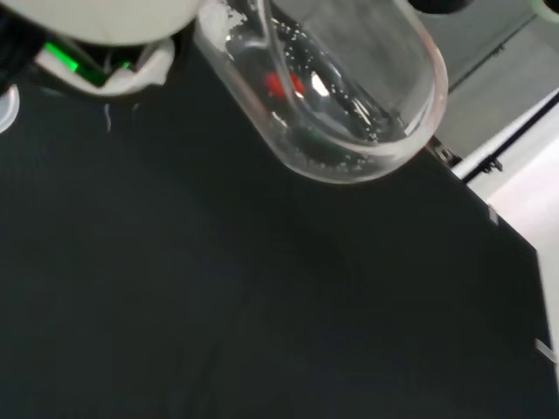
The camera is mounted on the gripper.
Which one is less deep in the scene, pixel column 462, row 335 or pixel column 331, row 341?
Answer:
pixel column 331, row 341
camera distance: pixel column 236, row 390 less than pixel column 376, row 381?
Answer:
yes
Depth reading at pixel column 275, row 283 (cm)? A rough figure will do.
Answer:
about 53 centimeters
